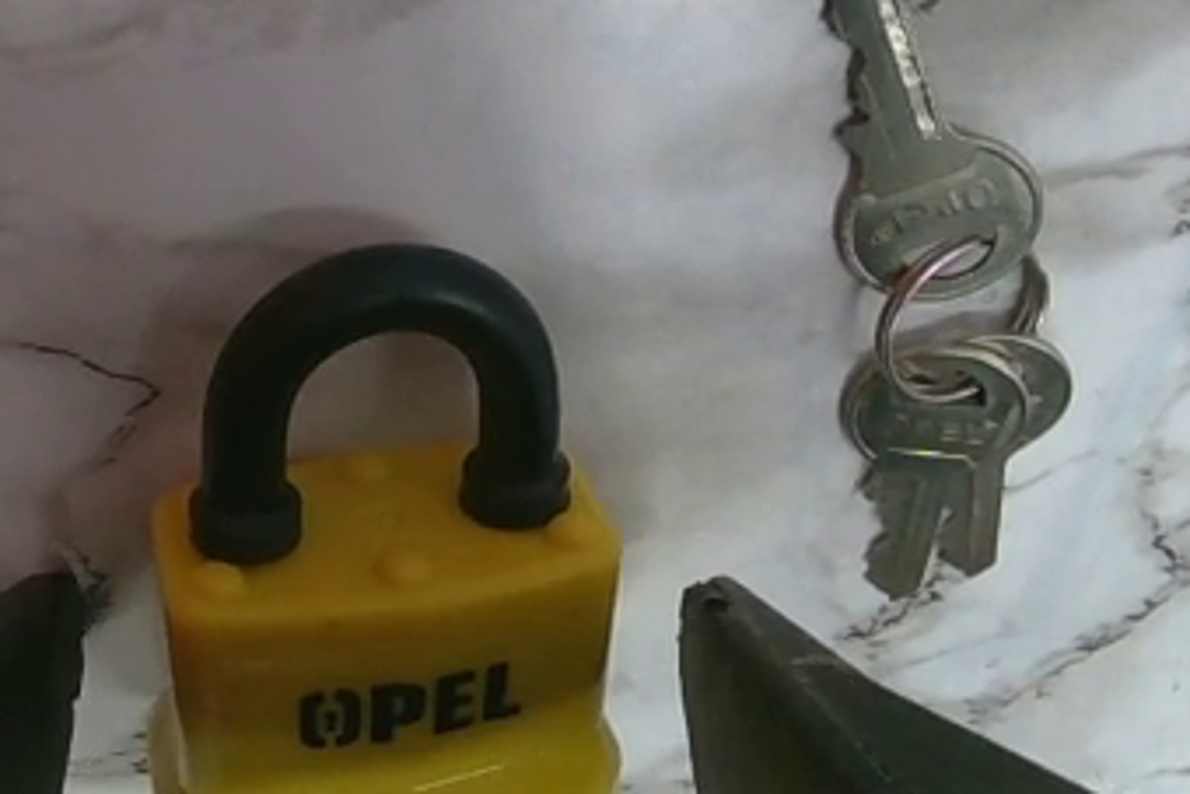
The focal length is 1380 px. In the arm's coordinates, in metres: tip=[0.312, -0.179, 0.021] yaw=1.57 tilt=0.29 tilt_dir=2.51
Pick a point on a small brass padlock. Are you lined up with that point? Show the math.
Small brass padlock: at (393, 617)
Where the gripper would land: (378, 605)
Error right in the image ~ -0.001 m
Error up in the image ~ 0.016 m
Image right, in the arm's axes = (cos(yaw), sin(yaw)) = (cos(1.57), sin(1.57)) = (0.001, 1.000)
Image up, in the arm's axes = (-sin(yaw), cos(yaw)) = (-1.000, 0.001)
Move = error right * image right + error up * image up = -0.001 * (0.001, 1.000) + 0.016 * (-1.000, 0.001) = (-0.016, -0.001) m
Target = tip + move = (0.312, -0.179) + (-0.016, -0.001) = (0.296, -0.180) m
Distance to move = sqrt((-0.016)**2 + (-0.001)**2) = 0.016 m
Lined up (within 0.02 m)? 0.016 < 0.02, so yes
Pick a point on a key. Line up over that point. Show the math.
Key: at (936, 449)
Where the gripper would land: (378, 605)
Error right in the image ~ 0.065 m
Error up in the image ~ 0.009 m
Image right, in the arm's axes = (cos(yaw), sin(yaw)) = (cos(1.57), sin(1.57)) = (0.001, 1.000)
Image up, in the arm's axes = (-sin(yaw), cos(yaw)) = (-1.000, 0.001)
Move = error right * image right + error up * image up = 0.065 * (0.001, 1.000) + 0.009 * (-1.000, 0.001) = (-0.009, 0.065) m
Target = tip + move = (0.312, -0.179) + (-0.009, 0.065) = (0.303, -0.114) m
Distance to move = sqrt((-0.009)**2 + 0.065**2) = 0.066 m
Lined up to begin with (within 0.02 m)? 0.066 >= 0.02, so no
